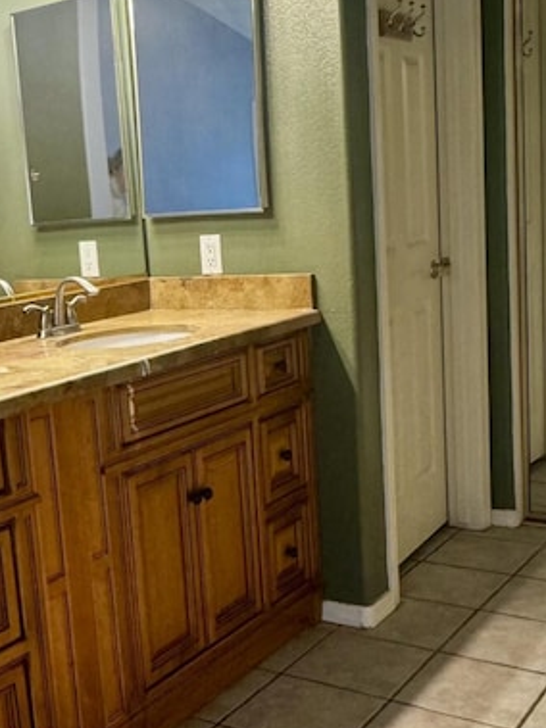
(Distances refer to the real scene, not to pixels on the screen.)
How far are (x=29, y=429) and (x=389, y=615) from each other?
4.71 feet

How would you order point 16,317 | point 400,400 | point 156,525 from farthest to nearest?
point 400,400 > point 16,317 > point 156,525

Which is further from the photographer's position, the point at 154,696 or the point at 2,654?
the point at 154,696

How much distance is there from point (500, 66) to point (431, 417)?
3.75 feet

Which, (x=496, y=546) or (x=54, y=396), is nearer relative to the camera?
(x=54, y=396)

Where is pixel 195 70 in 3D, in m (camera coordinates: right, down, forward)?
(-0.22, -0.82, 2.89)

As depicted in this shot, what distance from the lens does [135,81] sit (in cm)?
301

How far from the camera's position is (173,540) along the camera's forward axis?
2304 mm

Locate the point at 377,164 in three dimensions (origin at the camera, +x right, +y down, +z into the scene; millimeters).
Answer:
(270, -530, 2820)

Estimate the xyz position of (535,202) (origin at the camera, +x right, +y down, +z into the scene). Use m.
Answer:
(0.96, -0.60, 4.03)

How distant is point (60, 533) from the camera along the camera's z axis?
77.6 inches

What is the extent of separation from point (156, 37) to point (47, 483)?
5.06 feet

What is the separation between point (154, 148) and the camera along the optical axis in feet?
9.90

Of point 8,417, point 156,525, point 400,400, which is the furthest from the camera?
point 400,400

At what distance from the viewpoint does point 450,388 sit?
11.6 feet

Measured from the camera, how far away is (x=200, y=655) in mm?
2408

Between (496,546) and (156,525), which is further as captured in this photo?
(496,546)

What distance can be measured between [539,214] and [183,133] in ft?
5.45

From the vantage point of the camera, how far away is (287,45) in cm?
273

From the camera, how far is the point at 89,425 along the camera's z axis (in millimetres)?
2038

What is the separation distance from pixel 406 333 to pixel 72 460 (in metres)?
1.49

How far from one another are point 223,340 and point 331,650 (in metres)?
0.92

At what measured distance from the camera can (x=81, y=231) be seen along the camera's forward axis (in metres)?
2.94
